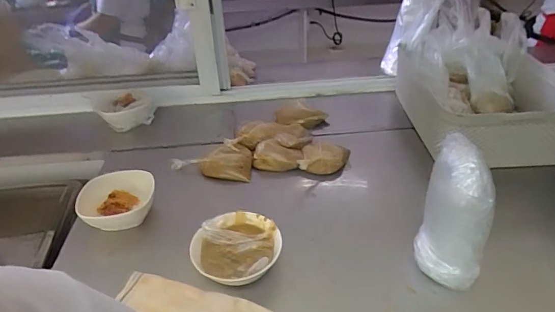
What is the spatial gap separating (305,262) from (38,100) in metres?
0.87

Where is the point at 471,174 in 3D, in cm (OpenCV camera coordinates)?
(23.2, 2.2, 47.5)

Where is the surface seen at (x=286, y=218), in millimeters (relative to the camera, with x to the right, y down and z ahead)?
(20, 130, 829)

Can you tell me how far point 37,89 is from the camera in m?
1.08

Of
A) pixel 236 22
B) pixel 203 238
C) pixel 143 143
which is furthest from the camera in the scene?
pixel 236 22

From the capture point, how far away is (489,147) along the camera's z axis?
789 millimetres

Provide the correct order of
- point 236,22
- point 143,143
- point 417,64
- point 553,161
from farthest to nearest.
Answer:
point 236,22
point 417,64
point 143,143
point 553,161

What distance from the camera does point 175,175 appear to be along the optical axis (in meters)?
0.87

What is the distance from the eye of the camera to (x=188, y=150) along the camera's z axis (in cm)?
94.1

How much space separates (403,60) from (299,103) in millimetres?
304

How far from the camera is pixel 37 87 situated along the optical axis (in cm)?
109.2

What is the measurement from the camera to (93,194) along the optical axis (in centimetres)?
75.7

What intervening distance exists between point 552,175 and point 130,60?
108.8 cm

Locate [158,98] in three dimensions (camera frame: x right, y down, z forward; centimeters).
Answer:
(-33.0, -15.9, 110.3)

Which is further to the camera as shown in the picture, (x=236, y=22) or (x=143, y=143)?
(x=236, y=22)

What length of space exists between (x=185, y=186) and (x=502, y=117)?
653 millimetres

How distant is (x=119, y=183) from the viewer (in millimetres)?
772

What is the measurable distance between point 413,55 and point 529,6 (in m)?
1.78

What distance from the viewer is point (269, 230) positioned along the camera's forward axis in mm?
650

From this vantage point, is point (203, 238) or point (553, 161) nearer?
point (203, 238)

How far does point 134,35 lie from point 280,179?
1580mm

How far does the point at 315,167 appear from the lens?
84.8 centimetres

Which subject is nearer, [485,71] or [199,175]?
[199,175]
